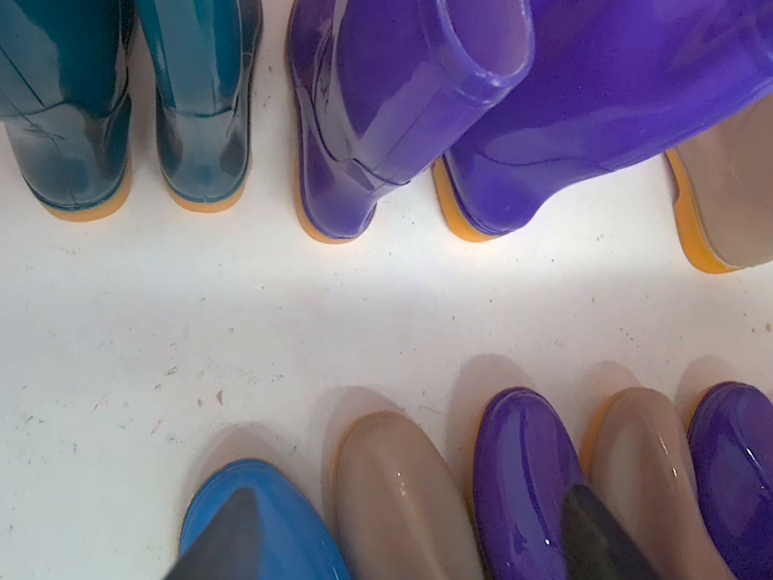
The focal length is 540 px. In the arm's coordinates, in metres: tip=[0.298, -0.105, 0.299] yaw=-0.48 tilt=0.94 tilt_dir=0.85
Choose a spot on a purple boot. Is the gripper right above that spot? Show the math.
Purple boot: pixel (676, 26)
Spot straight below the gripper: (271, 490)
Offset right in the image ≈ 0.155 m
Offset up in the image ≈ 0.196 m
Image right, in the arm's axes = (cos(yaw), sin(yaw)) = (cos(-0.48), sin(-0.48)) = (0.887, -0.462)
Image up, in the arm's axes = (-sin(yaw), cos(yaw)) = (0.462, 0.887)
Move = offset right × image right + offset up × image up = 0.155 × (0.887, -0.462) + 0.196 × (0.462, 0.887) = (0.228, 0.102) m
New position = tip + move = (0.298, -0.105) + (0.228, 0.102) = (0.526, -0.003) m
Distance to move = √(0.228² + 0.102²) = 0.250 m
Lined up (within 0.02 m)? 0.250 ≥ 0.02, so no
